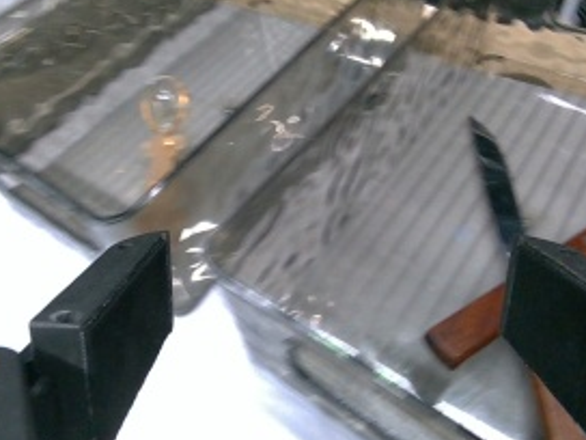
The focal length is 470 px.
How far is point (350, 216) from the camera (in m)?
0.240
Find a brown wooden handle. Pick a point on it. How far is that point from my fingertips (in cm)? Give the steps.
Where the fingertips would meet: at (327, 252), depth ≈ 11.2 cm
Brown wooden handle: at (466, 331), depth ≈ 17.3 cm
Forward = object depth − fingertip depth = 17.3 − 11.2 = 6.1 cm
Right of the fingertips ≈ 5.6 cm
Down from the fingertips ≈ 3.3 cm
Straight-line distance = √(forward² + right² + down²) = √(6.1² + 5.6² + 3.3²) = 8.9 cm
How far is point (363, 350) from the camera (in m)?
0.200
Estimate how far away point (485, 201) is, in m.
0.238
